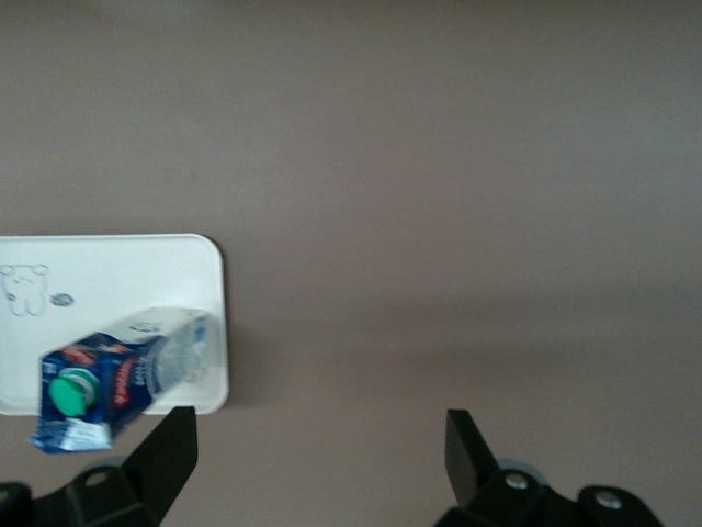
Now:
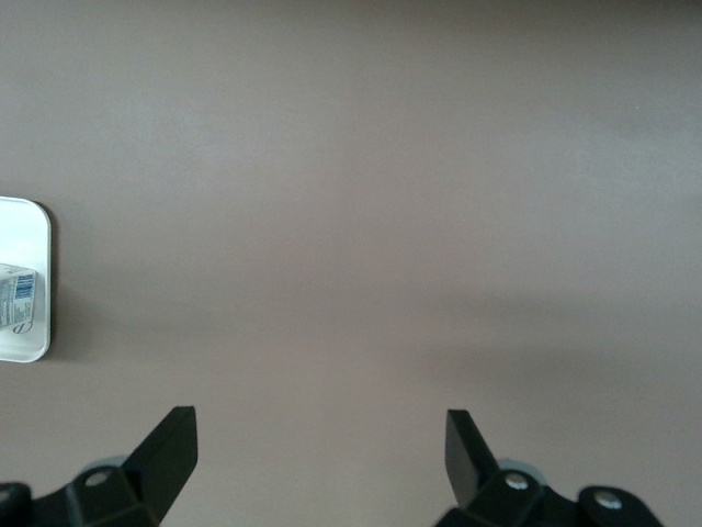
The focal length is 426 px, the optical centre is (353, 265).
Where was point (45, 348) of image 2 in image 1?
[226, 394]
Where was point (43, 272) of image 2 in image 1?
[216, 311]
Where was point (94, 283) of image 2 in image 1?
[270, 317]
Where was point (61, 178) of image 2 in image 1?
[228, 207]
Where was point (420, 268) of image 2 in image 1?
[624, 253]
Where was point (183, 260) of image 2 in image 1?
[367, 279]
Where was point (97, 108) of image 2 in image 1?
[262, 128]
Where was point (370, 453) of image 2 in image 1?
[586, 464]
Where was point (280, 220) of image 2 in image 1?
[469, 221]
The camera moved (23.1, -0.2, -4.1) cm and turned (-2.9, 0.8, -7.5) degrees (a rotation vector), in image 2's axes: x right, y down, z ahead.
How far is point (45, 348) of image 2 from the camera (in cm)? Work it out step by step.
In image 1: (226, 394)
Lens distortion: small
With the camera's turn undone = (226, 394) rotated by (2.9, -0.8, 7.5) degrees = (207, 354)
Parallax in x = 207 - 45 = 162 px
Pixels from centre = 207 - 353 = -146 px
Depth = (focal length * move right - pixels from centre * move ahead) / parallax = (426 * 23.1 - (-146) * (-4.1)) / 162 = (9840.6 - 598.6) / 162 = 9242 / 162 = 57.0 cm
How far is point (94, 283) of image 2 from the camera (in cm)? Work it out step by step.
In image 1: (270, 317)
Lens distortion: small
With the camera's turn undone = (270, 317) rotated by (2.9, -0.8, 7.5) degrees = (260, 284)
Parallax in x = 260 - 94 = 166 px
Pixels from centre = 260 - 353 = -93 px
Depth = (focal length * move right - pixels from centre * move ahead) / parallax = (426 * 23.1 - (-93) * (-4.1)) / 166 = (9840.6 - 381.3) / 166 = 9459.3 / 166 = 57.0 cm
